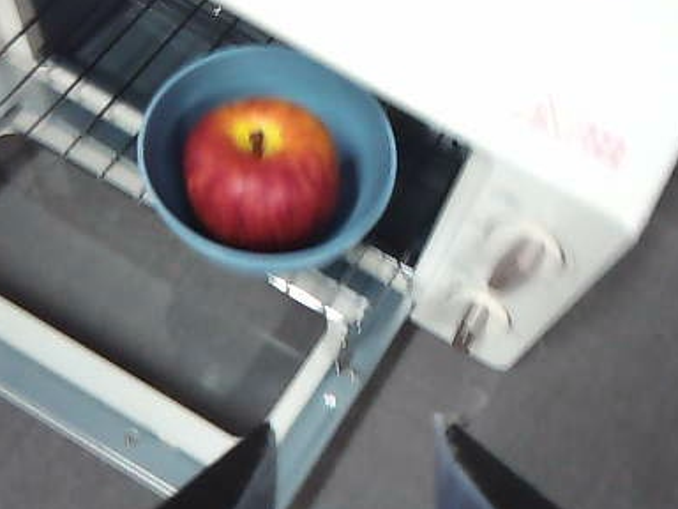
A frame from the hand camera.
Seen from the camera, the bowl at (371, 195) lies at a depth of three hundred seventy-five millimetres.
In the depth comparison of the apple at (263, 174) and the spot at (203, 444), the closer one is the apple at (263, 174).
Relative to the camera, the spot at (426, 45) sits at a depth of three hundred twenty-one millimetres.
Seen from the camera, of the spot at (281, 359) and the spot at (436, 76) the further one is the spot at (281, 359).
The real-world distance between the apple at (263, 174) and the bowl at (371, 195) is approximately fifty-three millimetres.
